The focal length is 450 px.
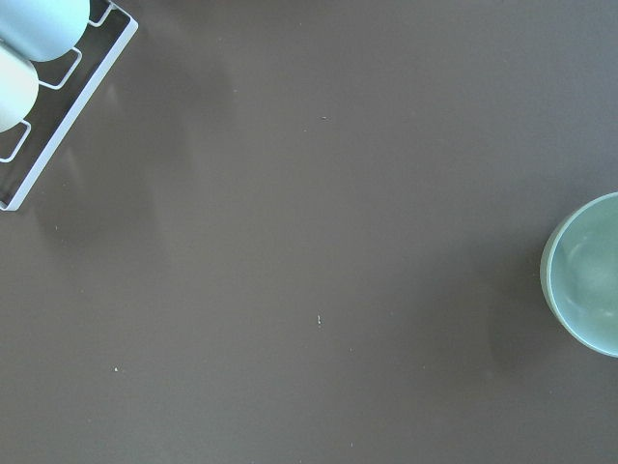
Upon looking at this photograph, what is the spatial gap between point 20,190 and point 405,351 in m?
0.402

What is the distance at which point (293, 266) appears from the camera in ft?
1.406

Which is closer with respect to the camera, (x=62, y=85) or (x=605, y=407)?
(x=605, y=407)

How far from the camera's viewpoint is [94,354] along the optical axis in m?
0.443

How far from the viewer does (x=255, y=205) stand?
0.430 metres

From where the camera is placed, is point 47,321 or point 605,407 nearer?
point 605,407

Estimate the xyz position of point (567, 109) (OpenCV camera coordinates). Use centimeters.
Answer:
(23.6, -11.4, 41.0)

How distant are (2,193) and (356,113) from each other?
35.9cm

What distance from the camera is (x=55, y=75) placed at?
437 millimetres

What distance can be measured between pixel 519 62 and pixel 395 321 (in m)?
0.265

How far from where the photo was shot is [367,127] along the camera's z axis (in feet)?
1.386

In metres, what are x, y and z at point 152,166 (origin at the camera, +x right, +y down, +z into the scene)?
(-0.153, -0.066, 0.437)

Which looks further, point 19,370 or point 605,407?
point 19,370

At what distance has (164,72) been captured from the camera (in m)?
0.435

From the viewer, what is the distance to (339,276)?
0.426 meters

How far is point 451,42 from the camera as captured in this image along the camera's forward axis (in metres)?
0.416

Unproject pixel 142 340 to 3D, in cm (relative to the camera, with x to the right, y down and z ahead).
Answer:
(-16.4, 10.4, 44.0)

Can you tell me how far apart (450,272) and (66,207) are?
37.8 centimetres

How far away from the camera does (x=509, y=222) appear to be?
0.414 metres

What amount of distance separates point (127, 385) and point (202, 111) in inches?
10.91

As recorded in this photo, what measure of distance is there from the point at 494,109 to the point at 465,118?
0.027 metres
